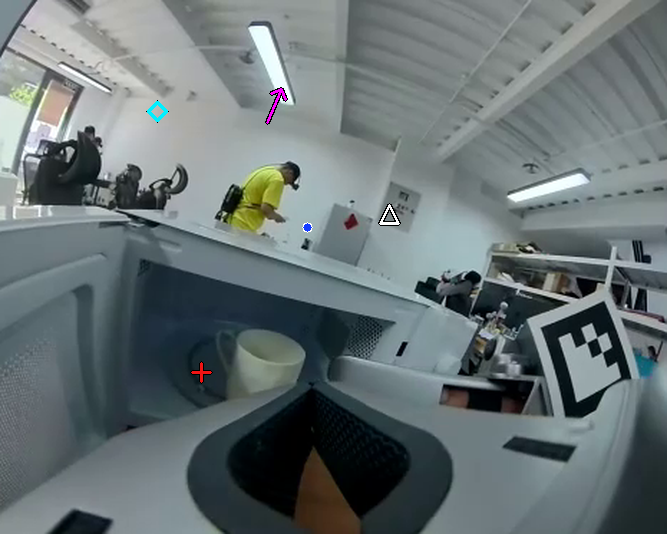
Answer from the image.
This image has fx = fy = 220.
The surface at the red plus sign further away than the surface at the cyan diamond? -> No
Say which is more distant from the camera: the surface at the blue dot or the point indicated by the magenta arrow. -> surface at the blue dot
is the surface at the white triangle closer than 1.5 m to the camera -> No
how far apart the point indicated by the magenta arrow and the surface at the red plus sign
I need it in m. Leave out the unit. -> 2.73
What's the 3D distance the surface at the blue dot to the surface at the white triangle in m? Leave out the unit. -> 1.17
